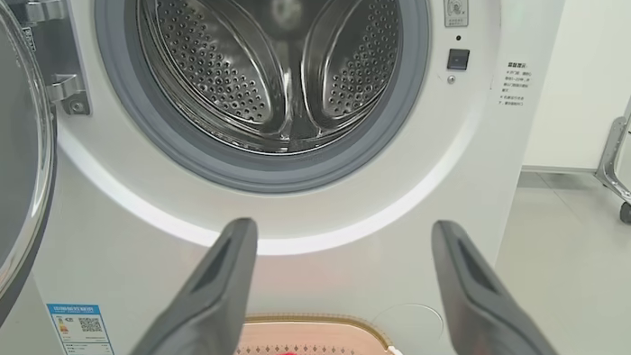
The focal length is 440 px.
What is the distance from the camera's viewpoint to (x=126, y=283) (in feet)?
1.790

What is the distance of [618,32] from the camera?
97.2 cm

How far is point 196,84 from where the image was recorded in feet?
1.826

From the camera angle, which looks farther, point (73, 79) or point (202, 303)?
point (73, 79)

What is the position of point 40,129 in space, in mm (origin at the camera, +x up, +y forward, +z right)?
(32, 308, -187)

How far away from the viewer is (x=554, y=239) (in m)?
0.981

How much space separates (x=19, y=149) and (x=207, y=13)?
281 millimetres

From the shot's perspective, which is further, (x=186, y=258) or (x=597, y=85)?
(x=597, y=85)

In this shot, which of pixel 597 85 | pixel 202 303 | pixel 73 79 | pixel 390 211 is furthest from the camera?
pixel 597 85

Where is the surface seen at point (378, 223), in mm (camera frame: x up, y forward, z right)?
(-57, 519, 74)

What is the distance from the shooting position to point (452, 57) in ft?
1.438

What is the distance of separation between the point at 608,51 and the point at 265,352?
1028mm

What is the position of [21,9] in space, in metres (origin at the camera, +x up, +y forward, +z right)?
(0.139, 0.370, -0.244)

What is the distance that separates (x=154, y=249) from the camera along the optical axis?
0.521 m

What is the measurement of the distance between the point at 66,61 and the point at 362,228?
0.356 metres

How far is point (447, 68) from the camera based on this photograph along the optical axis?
44.5 centimetres

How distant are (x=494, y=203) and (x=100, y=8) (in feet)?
1.507

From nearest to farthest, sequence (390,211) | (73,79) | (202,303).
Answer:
(202,303), (73,79), (390,211)

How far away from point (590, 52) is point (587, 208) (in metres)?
0.403

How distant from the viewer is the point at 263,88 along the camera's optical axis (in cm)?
55.7

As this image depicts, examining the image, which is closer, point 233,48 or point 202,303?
point 202,303

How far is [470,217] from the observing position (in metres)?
0.510

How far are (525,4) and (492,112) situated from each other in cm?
11.0
